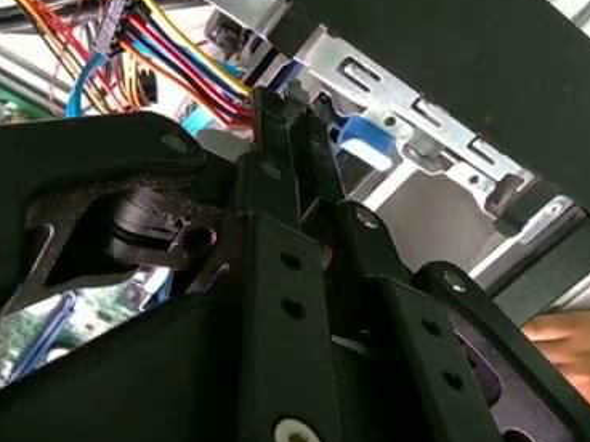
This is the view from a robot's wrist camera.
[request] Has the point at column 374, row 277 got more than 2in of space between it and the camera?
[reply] yes
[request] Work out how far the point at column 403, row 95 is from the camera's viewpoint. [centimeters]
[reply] approx. 17.1cm
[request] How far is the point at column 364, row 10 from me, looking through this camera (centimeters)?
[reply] approx. 15.2cm
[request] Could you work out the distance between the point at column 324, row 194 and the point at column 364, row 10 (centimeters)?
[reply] approx. 4.8cm
